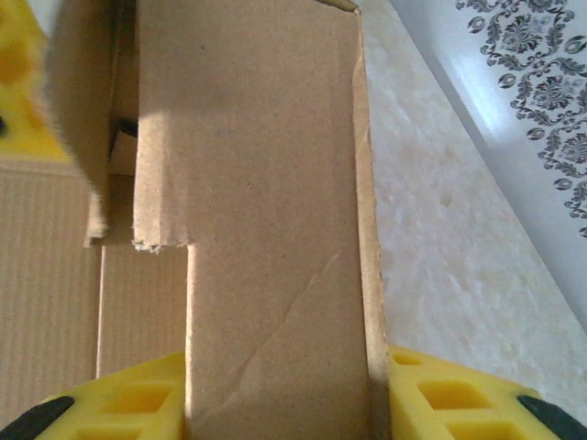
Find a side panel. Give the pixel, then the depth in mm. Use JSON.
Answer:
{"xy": [266, 183], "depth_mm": 73}

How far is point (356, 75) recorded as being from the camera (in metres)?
0.083

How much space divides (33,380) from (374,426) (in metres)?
0.168

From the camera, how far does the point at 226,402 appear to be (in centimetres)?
6.4

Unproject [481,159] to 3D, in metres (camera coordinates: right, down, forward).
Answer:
(0.193, -0.067, 0.367)

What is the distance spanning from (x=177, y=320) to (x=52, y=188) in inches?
3.70

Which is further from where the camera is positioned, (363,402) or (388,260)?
(388,260)

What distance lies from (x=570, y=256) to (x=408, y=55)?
0.920 ft

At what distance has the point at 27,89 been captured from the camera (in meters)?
0.080

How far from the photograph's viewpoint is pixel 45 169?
0.570 feet

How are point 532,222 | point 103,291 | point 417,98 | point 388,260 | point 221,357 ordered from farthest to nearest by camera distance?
point 532,222, point 417,98, point 388,260, point 103,291, point 221,357

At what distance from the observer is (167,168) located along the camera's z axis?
0.069 metres

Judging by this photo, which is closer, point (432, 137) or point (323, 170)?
point (323, 170)

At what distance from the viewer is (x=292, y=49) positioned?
7.9 centimetres

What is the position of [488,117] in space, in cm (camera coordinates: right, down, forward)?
(19.9, -10.9, 36.6)

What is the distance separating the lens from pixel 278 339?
6.9 cm

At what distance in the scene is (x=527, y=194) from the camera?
1.258ft

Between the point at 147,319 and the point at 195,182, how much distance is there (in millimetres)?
148
